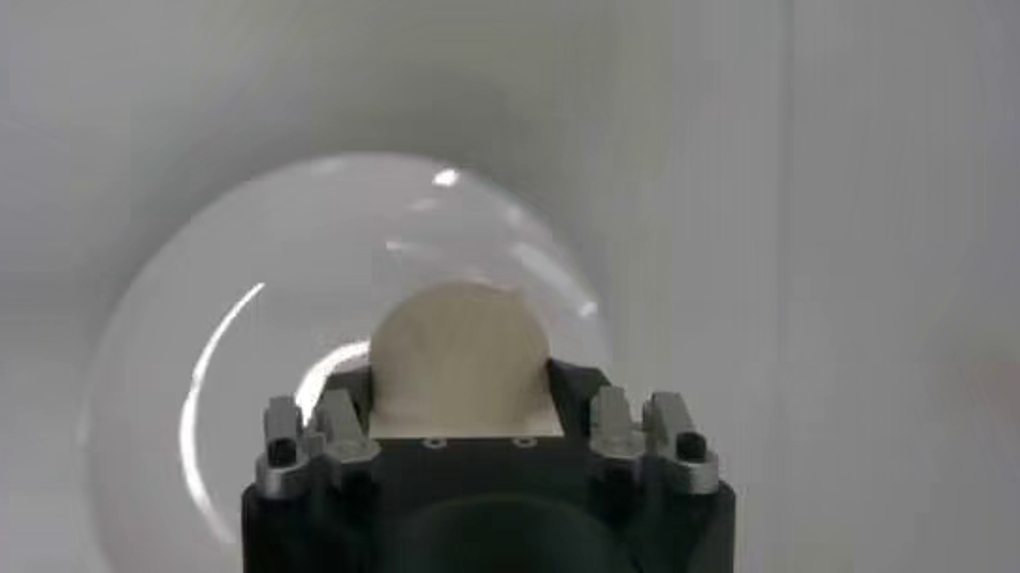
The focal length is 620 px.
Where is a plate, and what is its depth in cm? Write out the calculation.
Location: (253, 268)
Opposite edges: (92, 456), (538, 218)
Apparent span = sqrt((538 - 92)^2 + (456 - 218)^2) = 506 px
Real span ≈ 28.2 cm
Distance = focal length * real span / apparent span = 620 * 28.2 / 506 = 34.6 cm
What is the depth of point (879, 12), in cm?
49.5
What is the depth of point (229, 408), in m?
0.354
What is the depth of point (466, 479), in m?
0.151
